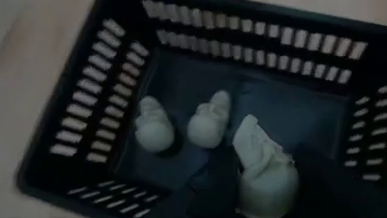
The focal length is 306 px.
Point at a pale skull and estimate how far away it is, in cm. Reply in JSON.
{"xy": [265, 170], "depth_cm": 9.7}
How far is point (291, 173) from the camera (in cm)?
9.8
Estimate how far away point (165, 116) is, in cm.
17.8
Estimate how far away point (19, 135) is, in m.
0.199
